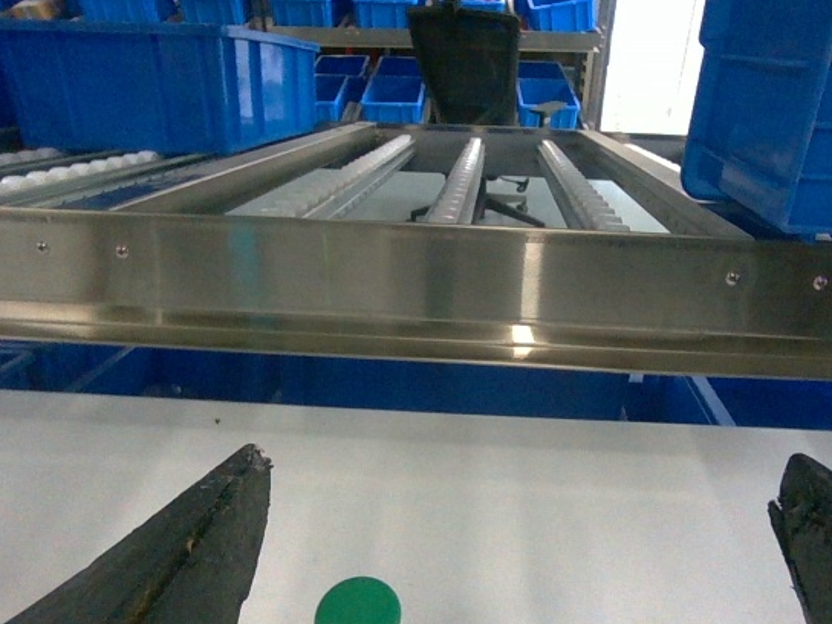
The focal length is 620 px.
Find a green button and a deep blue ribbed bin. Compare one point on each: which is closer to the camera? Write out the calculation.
Green button: at (357, 615), depth ≈ 26.8 cm
Deep blue ribbed bin: at (228, 91), depth ≈ 87.8 cm
Comparison: 26.8 < 87.8
Closer to the camera: green button
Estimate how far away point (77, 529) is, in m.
0.399
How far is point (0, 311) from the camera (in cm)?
44.2
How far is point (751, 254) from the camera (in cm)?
38.8
